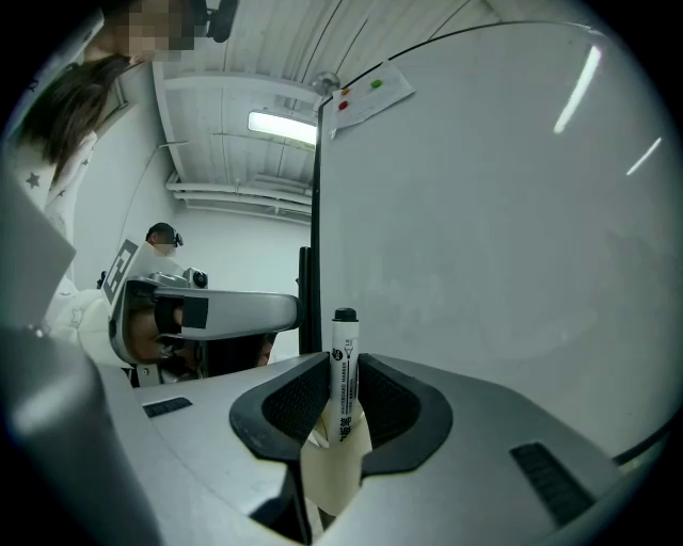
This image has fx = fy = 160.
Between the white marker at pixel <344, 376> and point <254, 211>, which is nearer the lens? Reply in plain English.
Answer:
That would be the white marker at pixel <344, 376>.
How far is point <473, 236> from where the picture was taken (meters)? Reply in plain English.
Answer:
It's 0.124 m away.
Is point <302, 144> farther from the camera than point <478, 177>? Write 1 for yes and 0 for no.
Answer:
1
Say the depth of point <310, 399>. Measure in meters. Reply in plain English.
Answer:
0.076 m or so.
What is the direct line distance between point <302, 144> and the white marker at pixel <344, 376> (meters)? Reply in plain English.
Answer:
Close to 2.135 m.
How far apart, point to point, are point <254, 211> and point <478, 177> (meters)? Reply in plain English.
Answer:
Somewhere around 2.587 m.
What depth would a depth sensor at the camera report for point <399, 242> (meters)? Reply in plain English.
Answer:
Roughly 0.172 m.
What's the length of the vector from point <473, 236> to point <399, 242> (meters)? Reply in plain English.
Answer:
Close to 0.075 m.
